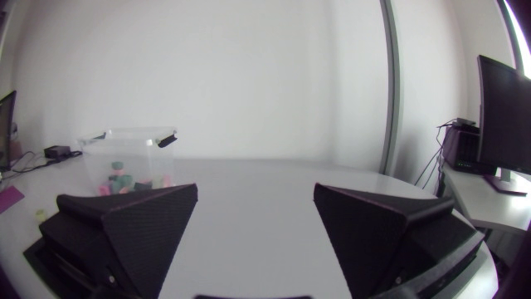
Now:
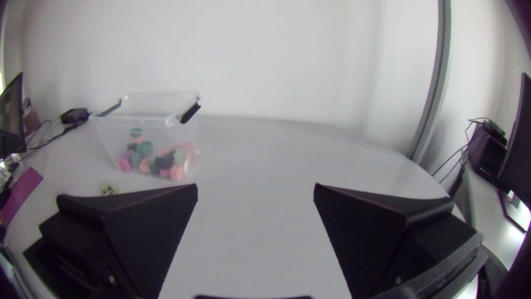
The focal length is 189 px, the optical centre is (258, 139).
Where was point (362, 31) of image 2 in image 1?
[321, 68]
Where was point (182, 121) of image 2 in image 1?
[160, 145]
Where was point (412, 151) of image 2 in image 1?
[383, 169]
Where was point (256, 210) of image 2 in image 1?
[230, 227]
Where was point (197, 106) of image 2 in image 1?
[174, 138]
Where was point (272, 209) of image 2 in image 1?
[246, 225]
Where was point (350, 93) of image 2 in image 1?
[315, 126]
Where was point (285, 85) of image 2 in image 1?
[254, 125]
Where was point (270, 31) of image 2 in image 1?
[238, 77]
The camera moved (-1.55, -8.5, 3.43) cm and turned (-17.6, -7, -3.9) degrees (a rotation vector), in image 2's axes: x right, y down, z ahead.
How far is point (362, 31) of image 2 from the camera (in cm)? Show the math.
Match in image 1: (321, 68)
Lens distortion: too large to triangulate
Depth ≈ 55.7 cm
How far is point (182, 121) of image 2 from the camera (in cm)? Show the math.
Match in image 1: (160, 145)
Lens distortion: too large to triangulate
Depth ≈ 35.9 cm
